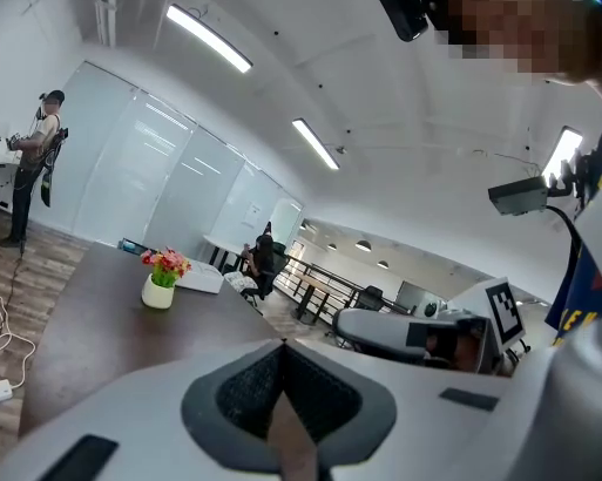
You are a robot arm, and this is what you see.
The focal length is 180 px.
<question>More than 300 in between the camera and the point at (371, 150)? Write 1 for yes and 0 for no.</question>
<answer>0</answer>
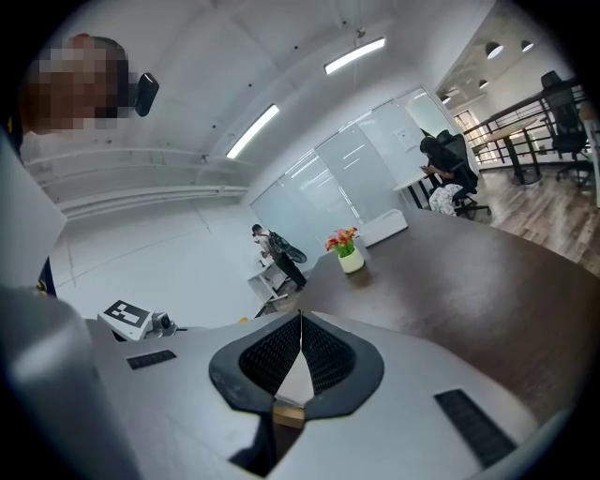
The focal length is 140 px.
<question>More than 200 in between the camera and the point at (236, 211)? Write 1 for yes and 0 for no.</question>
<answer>0</answer>
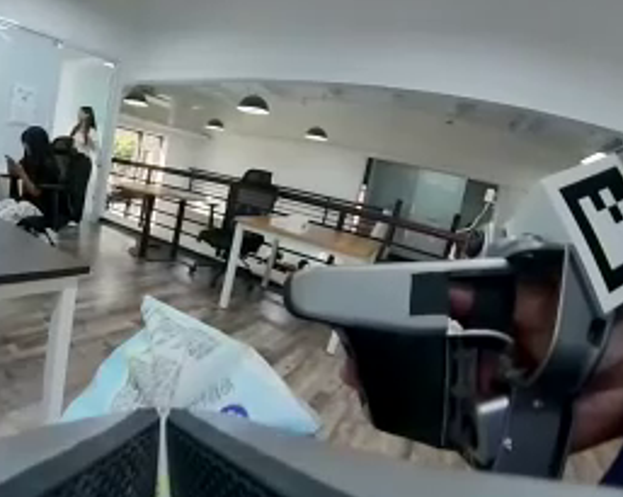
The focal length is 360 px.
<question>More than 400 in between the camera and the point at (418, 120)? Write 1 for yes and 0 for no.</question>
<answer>0</answer>
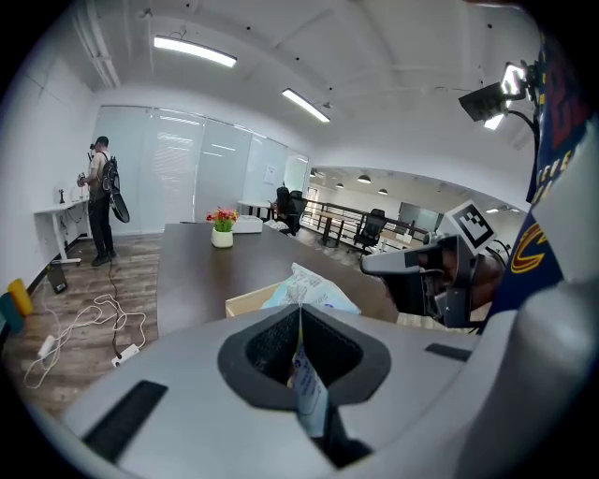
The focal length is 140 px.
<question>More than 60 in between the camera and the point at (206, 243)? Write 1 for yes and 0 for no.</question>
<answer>0</answer>
